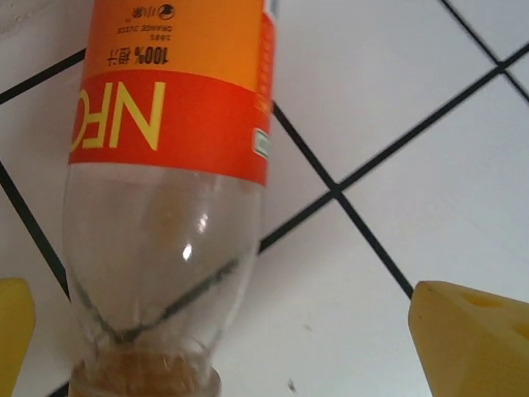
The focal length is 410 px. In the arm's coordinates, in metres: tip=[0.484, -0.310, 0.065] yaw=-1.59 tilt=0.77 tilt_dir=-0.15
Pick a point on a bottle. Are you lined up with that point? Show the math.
Bottle: at (166, 180)
Where the gripper would land if lowered straight down: (215, 297)
Error right in the picture ≈ -0.014 m
Error up in the picture ≈ 0.027 m
Picture right, in the arm's axes = (cos(yaw), sin(yaw)) = (cos(-1.59), sin(-1.59)) = (-0.019, -1.000)
Picture up, in the arm's axes = (-sin(yaw), cos(yaw)) = (1.000, -0.019)
Move = error right × picture right + error up × picture up = -0.014 × (-0.019, -1.000) + 0.027 × (1.000, -0.019) = (0.027, 0.013) m
Goal = tip + move = (0.484, -0.310) + (0.027, 0.013) = (0.511, -0.297) m
Length of the move = √(0.027² + 0.013²) = 0.030 m
Lined up (within 0.02 m)? 0.030 ≥ 0.02, so no
